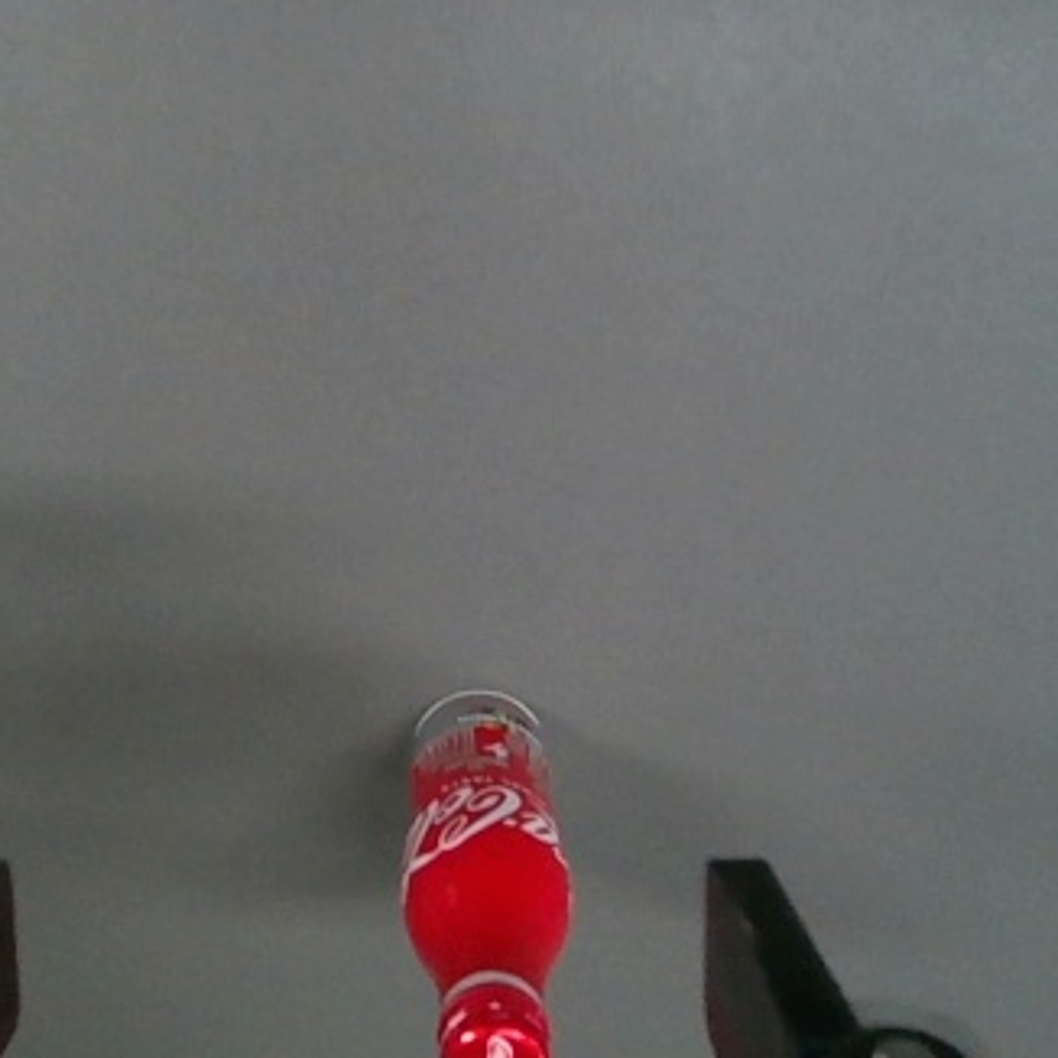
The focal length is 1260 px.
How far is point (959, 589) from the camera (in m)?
0.467
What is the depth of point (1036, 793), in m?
0.483
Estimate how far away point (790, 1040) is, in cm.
10.3
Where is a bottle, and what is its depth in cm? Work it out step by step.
Position in the image: (485, 871)
Opposite edges: (404, 903), (569, 903)
Apparent span = 569 - 404 = 165 px
Actual span ~ 4.7 cm
Depth = focal length * actual span / apparent span = 1260 * 4.7 / 165 = 35.9 cm
